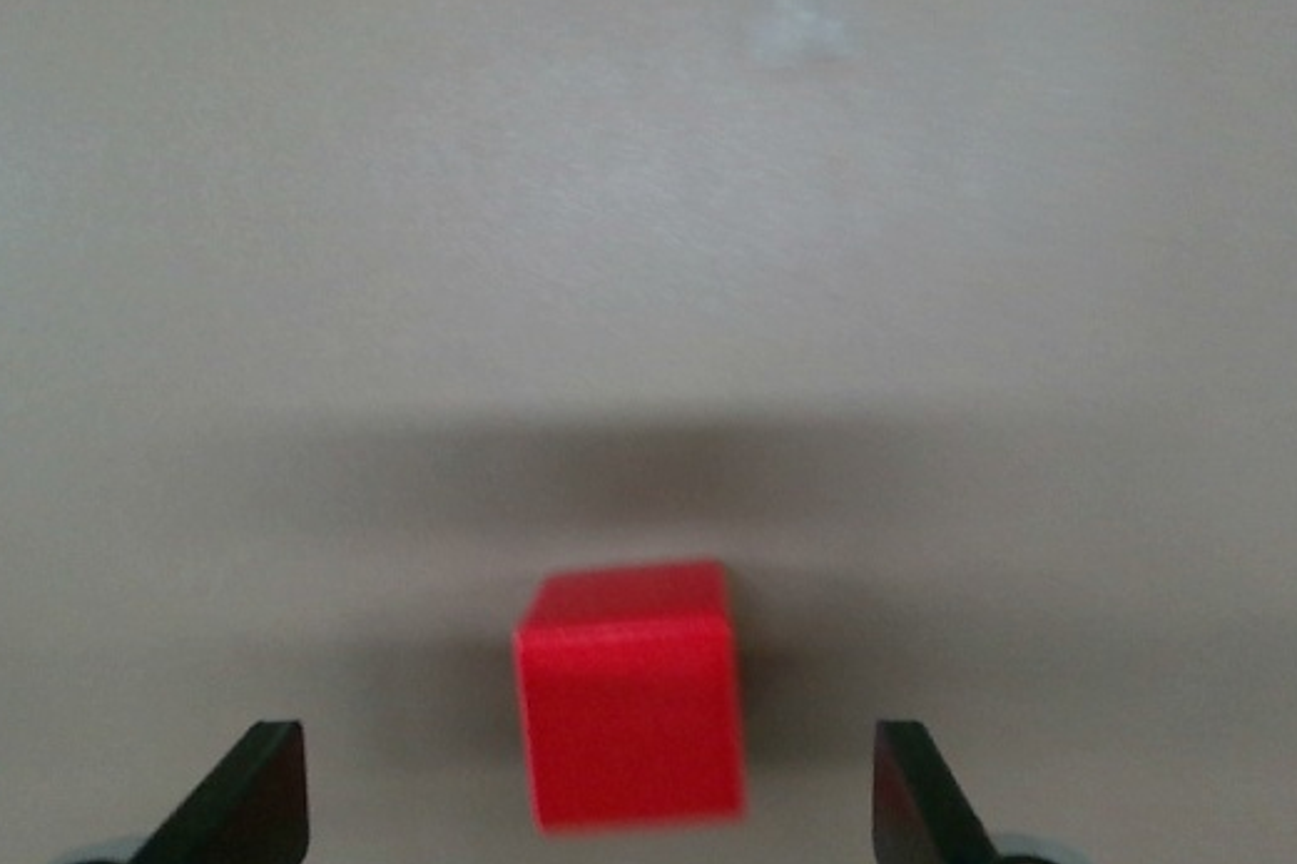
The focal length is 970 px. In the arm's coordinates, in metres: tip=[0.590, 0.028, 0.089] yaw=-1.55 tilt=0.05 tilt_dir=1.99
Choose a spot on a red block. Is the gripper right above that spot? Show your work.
Red block: pixel (626, 648)
Where the gripper would land: (615, 638)
Error right in the picture ~ 0.003 m
Error up in the picture ~ -0.002 m
Picture right, in the arm's axes = (cos(yaw), sin(yaw)) = (cos(-1.55), sin(-1.55)) = (0.021, -1.000)
Picture up, in the arm's axes = (-sin(yaw), cos(yaw)) = (1.000, 0.021)
Move = error right * picture right + error up * picture up = 0.003 * (0.021, -1.000) + (-0.002) * (1.000, 0.021) = (-0.002, -0.003) m
Target = tip + move = (0.590, 0.028) + (-0.002, -0.003) = (0.588, 0.025) m
Distance to move = sqrt((-0.002)**2 + (-0.003)**2) = 0.004 m
Lined up (within 0.02 m)? 0.004 < 0.02, so yes
